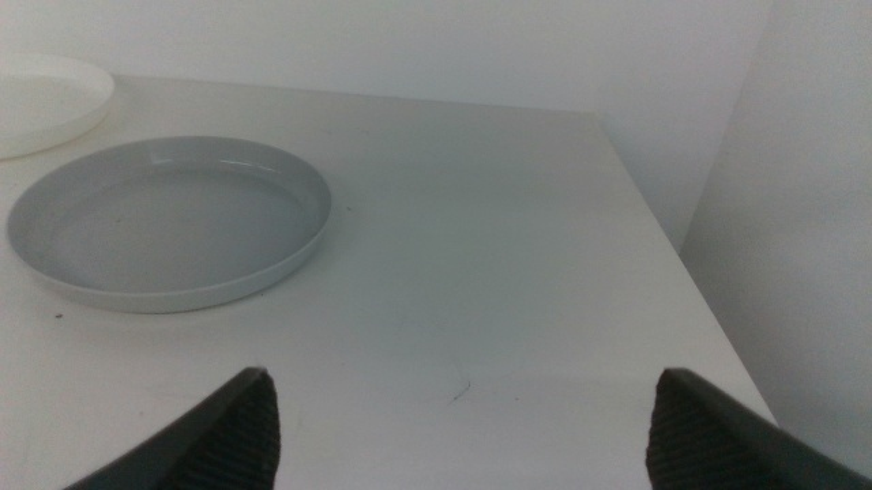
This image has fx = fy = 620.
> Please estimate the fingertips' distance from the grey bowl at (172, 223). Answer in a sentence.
The grey bowl at (172, 223) lies roughly 13 in from the fingertips.
